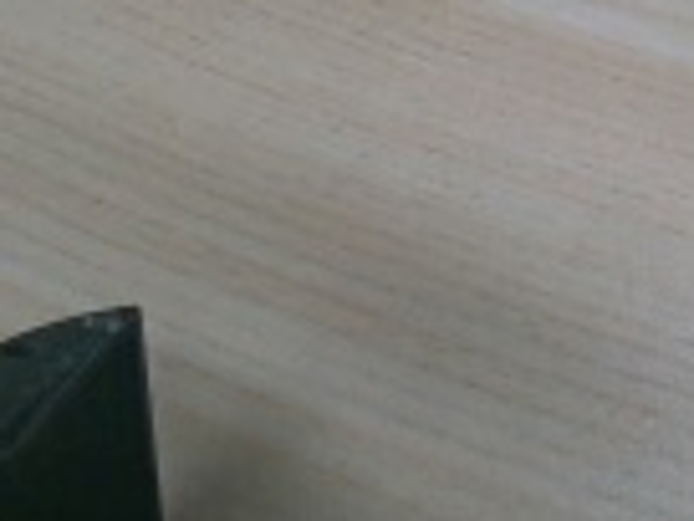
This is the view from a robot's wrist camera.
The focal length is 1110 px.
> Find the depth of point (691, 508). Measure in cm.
about 9.8 cm
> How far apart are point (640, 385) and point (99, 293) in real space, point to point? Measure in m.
about 0.056 m
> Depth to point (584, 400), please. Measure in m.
about 0.105 m
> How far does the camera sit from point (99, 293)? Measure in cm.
about 11.9 cm
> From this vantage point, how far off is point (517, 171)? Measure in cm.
about 11.9 cm
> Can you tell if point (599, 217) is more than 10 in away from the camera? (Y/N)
N
